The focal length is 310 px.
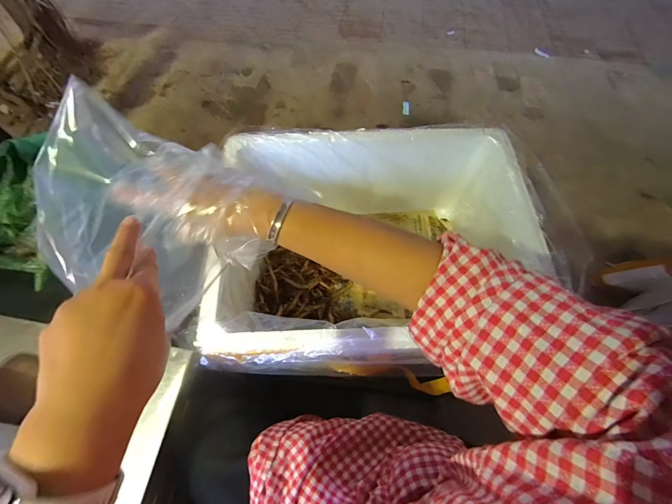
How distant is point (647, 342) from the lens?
18.9 centimetres

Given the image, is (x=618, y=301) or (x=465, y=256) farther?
(x=618, y=301)

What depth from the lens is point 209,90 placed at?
58.13 inches

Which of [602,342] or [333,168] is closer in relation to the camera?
[602,342]

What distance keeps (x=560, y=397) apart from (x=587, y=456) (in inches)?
1.22

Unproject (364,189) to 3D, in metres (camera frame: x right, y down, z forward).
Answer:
(0.076, -0.169, 0.835)

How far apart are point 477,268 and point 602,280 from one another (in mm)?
1156

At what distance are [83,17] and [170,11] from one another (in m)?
0.514

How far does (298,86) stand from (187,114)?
89.7cm

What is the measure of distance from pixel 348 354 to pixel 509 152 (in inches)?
20.44

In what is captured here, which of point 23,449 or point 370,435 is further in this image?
point 370,435

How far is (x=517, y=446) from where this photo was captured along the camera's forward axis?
209 mm

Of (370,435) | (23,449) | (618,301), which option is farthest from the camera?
(618,301)

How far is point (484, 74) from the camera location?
1486 millimetres

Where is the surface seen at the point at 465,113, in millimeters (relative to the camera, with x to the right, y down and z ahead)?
(606, -647, 1454)

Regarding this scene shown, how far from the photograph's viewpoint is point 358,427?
0.473m

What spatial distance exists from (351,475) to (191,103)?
5.182 ft

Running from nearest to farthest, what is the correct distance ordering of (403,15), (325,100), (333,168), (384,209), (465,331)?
(465,331)
(333,168)
(384,209)
(325,100)
(403,15)

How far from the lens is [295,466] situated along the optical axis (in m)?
0.437

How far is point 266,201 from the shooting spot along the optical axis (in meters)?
0.285

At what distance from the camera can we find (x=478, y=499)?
8.10 inches

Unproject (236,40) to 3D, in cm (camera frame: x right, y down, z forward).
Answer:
(-50.4, -107.7, 157.8)

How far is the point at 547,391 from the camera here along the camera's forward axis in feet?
0.641
